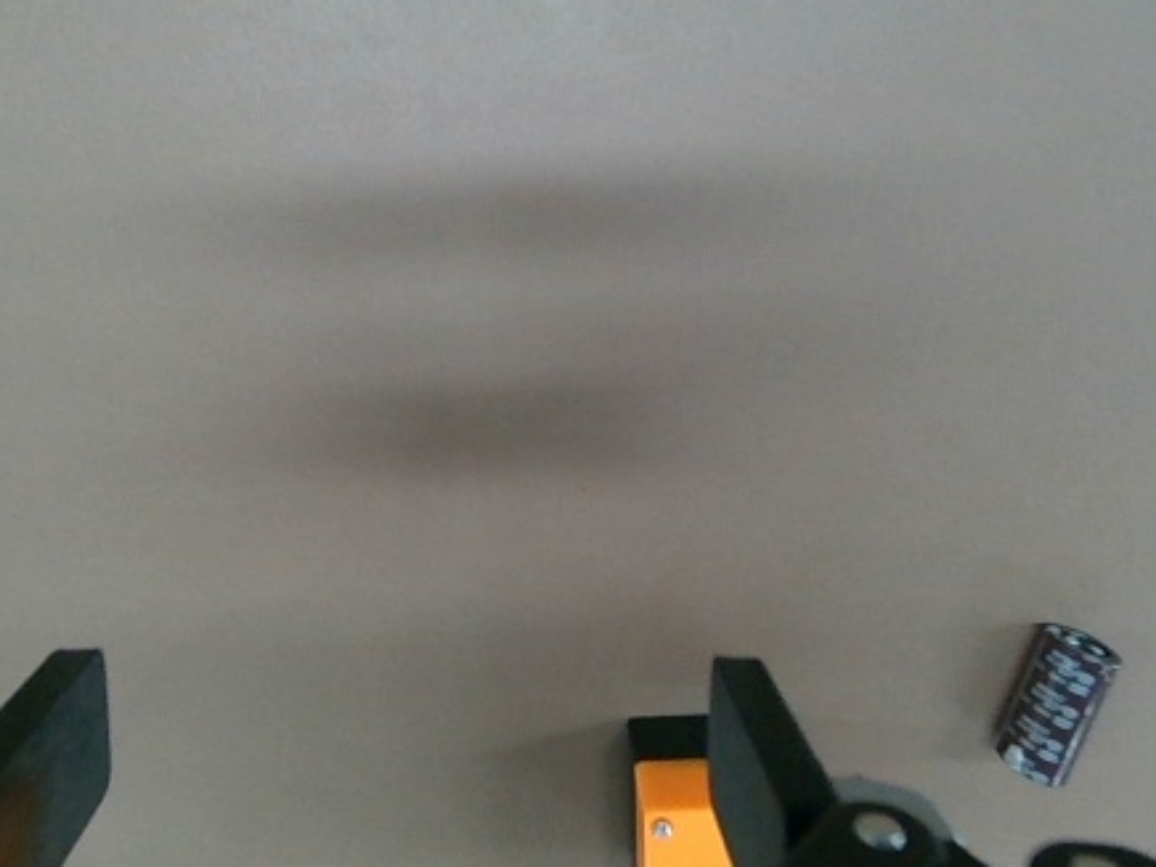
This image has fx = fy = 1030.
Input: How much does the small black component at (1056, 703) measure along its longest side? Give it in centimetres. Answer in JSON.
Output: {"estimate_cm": 6.6}
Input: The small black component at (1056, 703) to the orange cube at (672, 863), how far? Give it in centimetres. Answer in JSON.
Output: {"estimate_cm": 17.6}
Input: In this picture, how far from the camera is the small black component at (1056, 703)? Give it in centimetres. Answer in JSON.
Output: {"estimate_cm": 42.7}
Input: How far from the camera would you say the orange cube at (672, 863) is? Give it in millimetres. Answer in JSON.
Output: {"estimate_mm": 404}
